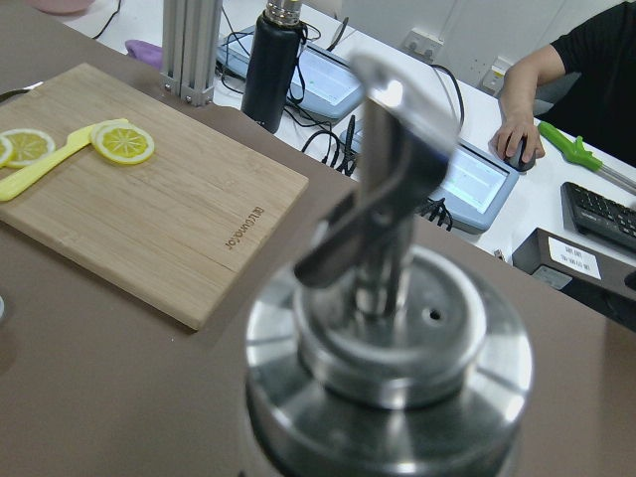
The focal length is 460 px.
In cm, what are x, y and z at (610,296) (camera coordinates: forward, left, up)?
(66.4, -42.2, -8.6)

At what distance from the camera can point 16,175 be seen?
1.426 ft

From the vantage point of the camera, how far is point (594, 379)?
0.499 metres

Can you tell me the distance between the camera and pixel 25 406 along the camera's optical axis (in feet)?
1.088

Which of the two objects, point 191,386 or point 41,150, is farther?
point 41,150

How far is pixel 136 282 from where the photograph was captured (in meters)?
0.405

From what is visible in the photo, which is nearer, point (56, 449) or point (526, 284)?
point (56, 449)

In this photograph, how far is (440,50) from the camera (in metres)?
2.317

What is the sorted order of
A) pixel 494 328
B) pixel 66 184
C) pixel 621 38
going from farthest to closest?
pixel 621 38, pixel 66 184, pixel 494 328

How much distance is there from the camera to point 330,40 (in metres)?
1.105

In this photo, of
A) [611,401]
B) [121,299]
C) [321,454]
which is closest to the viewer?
[321,454]

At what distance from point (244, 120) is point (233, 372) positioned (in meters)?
0.349

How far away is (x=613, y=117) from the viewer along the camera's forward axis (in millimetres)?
1221

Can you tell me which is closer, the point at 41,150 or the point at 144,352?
the point at 144,352

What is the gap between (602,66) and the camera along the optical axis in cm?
117.8

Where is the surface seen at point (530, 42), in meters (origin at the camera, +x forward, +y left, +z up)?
(2.145, -0.987, 0.912)

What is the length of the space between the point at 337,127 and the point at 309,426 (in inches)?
29.31

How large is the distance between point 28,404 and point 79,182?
0.718 feet

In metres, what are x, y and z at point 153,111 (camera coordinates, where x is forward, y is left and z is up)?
(0.559, 0.202, 0.153)

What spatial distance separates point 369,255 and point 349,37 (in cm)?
113.2

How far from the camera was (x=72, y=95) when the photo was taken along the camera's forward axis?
0.539 m

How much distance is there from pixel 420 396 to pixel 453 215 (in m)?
0.631

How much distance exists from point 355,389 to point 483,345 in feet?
0.153
